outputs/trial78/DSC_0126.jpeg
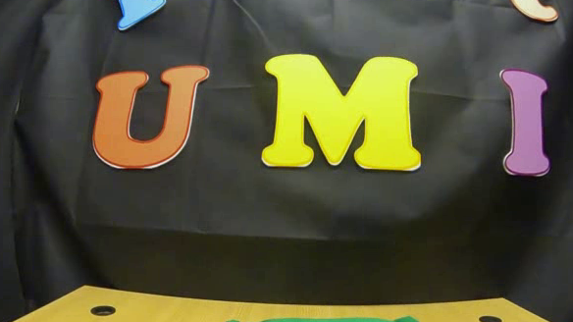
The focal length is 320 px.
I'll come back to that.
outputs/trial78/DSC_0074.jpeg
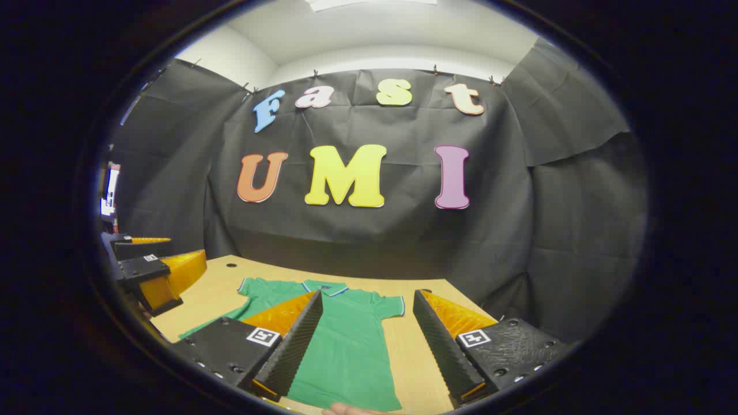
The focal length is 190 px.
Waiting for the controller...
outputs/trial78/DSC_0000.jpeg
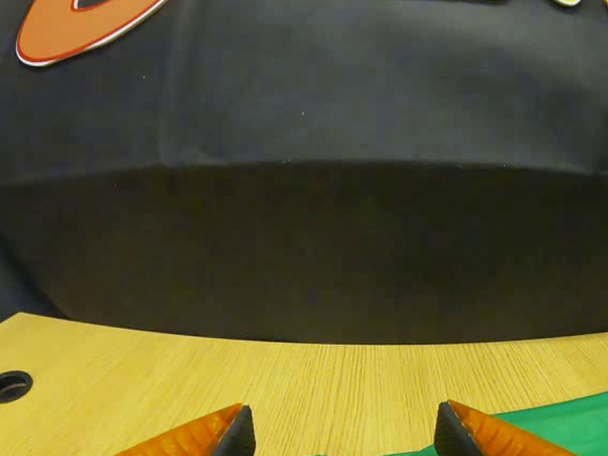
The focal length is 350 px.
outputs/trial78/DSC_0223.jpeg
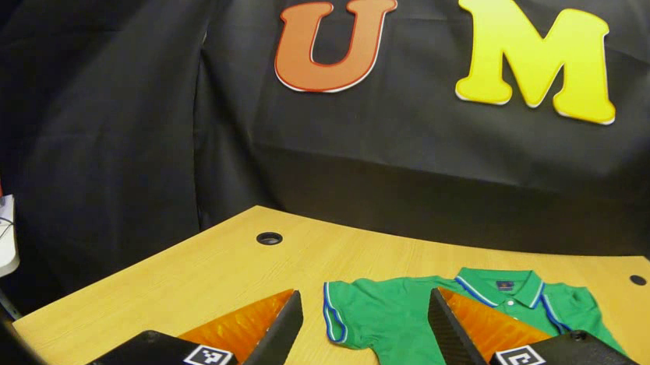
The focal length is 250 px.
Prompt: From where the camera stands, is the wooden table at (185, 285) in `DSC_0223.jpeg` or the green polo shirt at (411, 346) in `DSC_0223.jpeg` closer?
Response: The green polo shirt.

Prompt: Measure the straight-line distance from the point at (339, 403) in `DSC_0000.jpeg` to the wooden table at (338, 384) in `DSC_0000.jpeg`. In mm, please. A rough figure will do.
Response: 20 millimetres.

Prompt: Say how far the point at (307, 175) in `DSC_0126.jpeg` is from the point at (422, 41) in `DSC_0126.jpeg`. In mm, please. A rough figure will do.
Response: 451 millimetres.

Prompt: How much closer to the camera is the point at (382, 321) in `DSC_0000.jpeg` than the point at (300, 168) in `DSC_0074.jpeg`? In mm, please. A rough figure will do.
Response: 558 millimetres.

